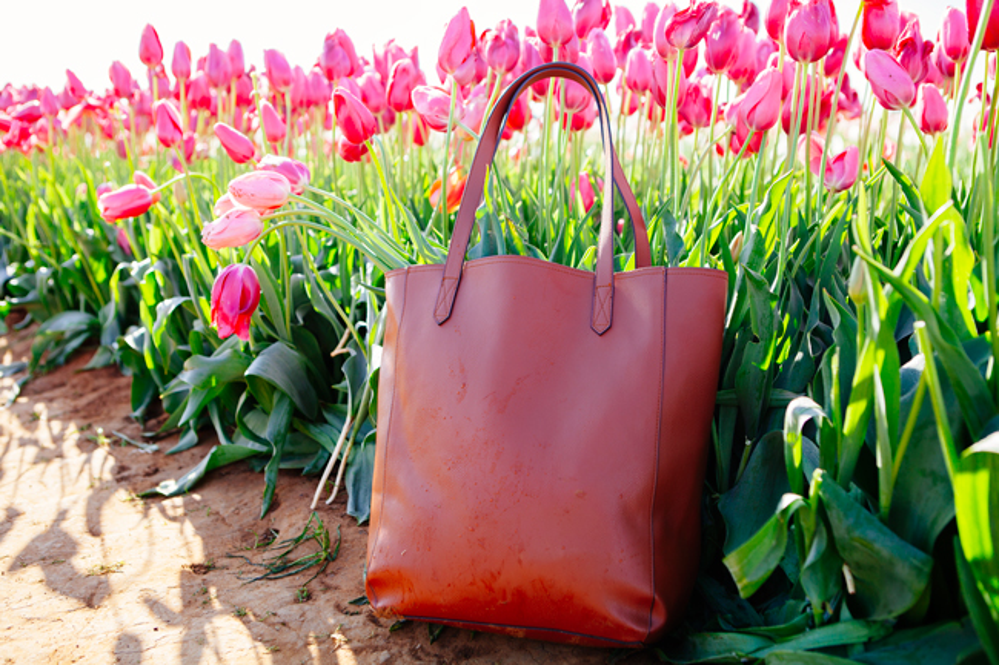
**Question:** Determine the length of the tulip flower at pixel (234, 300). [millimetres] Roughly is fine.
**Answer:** I'd guess 80 millimeters.

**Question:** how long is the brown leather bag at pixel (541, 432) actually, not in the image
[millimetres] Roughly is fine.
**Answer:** About 506 millimeters.

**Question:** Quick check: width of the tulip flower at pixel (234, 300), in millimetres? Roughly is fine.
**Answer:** Best guess: 51 millimeters.

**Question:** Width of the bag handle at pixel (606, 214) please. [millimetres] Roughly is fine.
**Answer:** The bag handle at pixel (606, 214): about 162 millimeters.

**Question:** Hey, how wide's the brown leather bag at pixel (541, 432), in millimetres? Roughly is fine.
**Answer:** That'd be about 288 millimeters.

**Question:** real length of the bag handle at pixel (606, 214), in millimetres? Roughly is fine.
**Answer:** About 251 millimeters, I think.

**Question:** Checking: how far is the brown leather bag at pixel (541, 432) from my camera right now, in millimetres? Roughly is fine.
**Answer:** It's 824 millimeters away.

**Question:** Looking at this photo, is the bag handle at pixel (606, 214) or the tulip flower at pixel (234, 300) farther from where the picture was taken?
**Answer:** The tulip flower is further.

